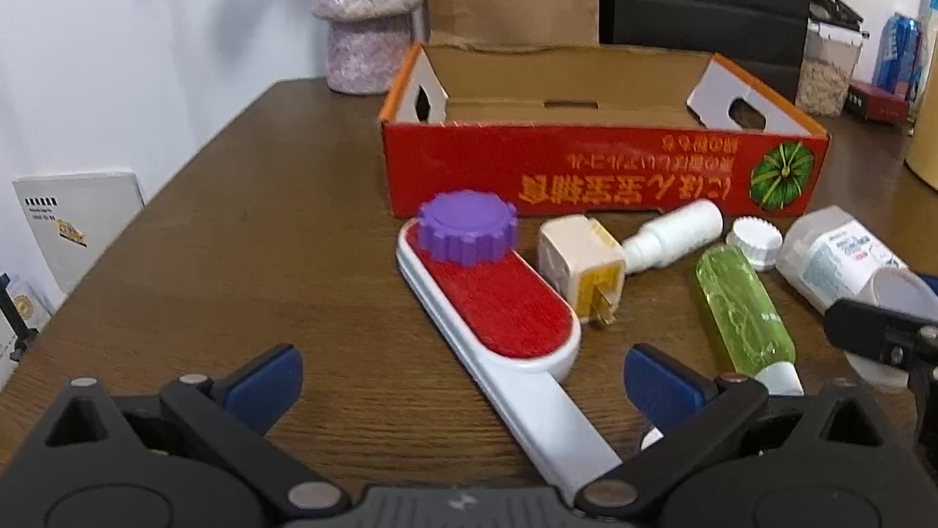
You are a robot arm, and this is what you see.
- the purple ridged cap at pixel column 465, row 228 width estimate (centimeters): 5.0
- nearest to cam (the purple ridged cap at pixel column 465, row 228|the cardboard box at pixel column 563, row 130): purple ridged cap
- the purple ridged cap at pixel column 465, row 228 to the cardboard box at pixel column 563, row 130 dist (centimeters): 9.8
